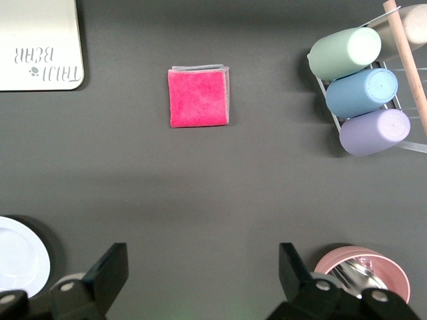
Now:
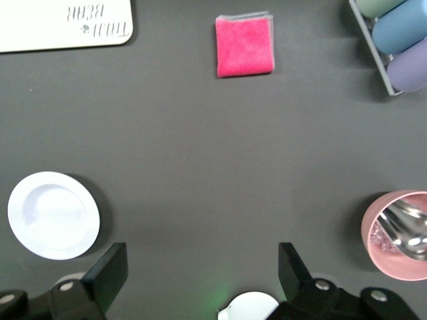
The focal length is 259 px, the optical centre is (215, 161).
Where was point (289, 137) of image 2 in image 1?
[245, 187]
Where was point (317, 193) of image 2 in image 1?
[271, 242]
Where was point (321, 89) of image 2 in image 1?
[278, 142]
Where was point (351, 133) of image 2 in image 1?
[307, 185]
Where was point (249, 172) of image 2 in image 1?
[204, 220]
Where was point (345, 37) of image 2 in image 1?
[303, 92]
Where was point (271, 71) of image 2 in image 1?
[225, 124]
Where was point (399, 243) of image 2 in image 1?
hidden
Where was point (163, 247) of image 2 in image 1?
hidden
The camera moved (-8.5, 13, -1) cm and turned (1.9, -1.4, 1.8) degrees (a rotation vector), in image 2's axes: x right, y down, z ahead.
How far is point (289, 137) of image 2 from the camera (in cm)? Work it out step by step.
Match in image 1: (245, 187)
Lens distortion: small
Corrected for the turn = (245, 187) rotated by (-1.9, 1.4, -1.8) degrees = (253, 195)
Shift in y = 195 − 137 = 58 px
Pixels from centre = 195 − 161 = 34 px
Depth = (focal length × move down − pixels from centre × move ahead) ÷ shift = (259 × 13 − 34 × (-1)) ÷ 58 = (3367 − (-34)) ÷ 58 = 3401 ÷ 58 = 58.6 cm
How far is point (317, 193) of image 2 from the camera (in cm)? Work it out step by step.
Match in image 1: (271, 242)
Lens distortion: small
Corrected for the turn = (271, 242) rotated by (-1.9, 1.4, -1.8) degrees = (281, 250)
Shift in y = 250 − 193 = 57 px
Pixels from centre = 250 − 161 = 89 px
Depth = (focal length × move down − pixels from centre × move ahead) ÷ shift = (259 × 13 − 89 × (-1)) ÷ 57 = (3367 − (-89)) ÷ 57 = 3456 ÷ 57 = 60.6 cm
